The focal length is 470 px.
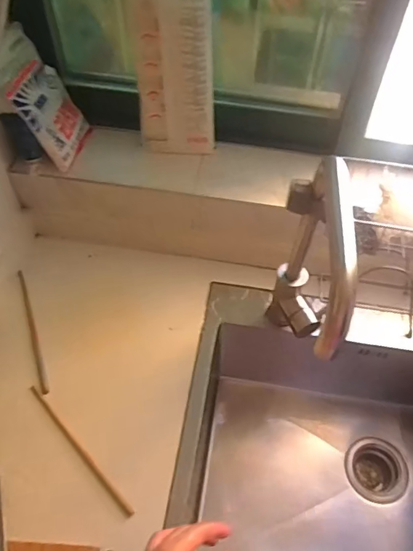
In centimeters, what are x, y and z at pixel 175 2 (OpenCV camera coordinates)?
(-4.0, -35.4, 60.3)

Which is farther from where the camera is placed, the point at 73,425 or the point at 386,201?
the point at 73,425

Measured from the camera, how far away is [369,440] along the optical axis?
863 mm

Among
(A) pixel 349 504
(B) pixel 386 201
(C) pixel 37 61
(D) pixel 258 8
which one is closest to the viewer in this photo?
(B) pixel 386 201

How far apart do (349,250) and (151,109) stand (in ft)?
1.490

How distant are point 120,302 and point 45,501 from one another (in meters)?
0.311

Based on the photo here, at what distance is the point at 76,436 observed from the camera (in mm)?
658

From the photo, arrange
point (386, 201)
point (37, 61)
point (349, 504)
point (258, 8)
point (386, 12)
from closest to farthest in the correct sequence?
point (386, 201)
point (386, 12)
point (37, 61)
point (349, 504)
point (258, 8)

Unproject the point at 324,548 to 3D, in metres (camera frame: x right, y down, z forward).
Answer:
(0.203, 0.472, 0.803)

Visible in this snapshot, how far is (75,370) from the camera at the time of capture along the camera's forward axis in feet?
2.348

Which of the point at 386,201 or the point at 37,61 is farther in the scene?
the point at 37,61

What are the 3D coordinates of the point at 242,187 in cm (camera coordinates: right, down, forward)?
(6.3, -15.2, 79.9)

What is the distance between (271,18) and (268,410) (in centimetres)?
103.7

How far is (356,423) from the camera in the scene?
1068mm

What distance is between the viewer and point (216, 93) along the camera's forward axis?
754 mm

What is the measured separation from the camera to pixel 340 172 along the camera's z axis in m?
0.471

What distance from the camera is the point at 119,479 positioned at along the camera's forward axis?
0.626m

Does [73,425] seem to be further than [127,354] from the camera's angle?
No

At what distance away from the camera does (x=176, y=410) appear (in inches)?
27.47

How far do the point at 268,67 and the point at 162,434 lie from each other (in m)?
1.087

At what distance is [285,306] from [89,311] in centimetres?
32.0

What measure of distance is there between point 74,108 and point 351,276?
596mm

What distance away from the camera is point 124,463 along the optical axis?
25.27 inches
